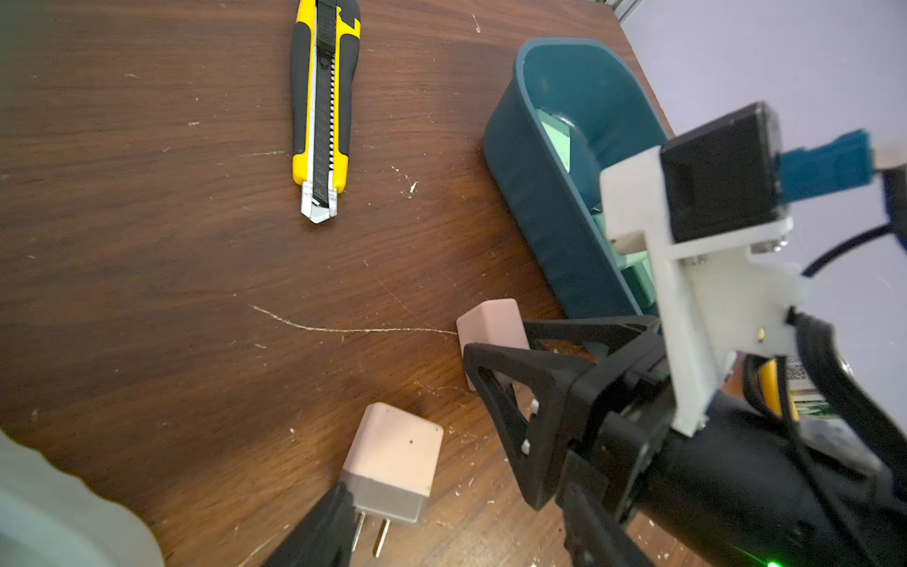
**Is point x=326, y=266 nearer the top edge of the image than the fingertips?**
yes

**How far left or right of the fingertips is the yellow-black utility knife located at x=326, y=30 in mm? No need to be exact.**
81 mm left

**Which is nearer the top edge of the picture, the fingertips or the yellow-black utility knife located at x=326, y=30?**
the yellow-black utility knife located at x=326, y=30

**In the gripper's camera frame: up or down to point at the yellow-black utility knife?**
up

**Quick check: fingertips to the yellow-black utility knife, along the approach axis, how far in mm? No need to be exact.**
about 192 mm

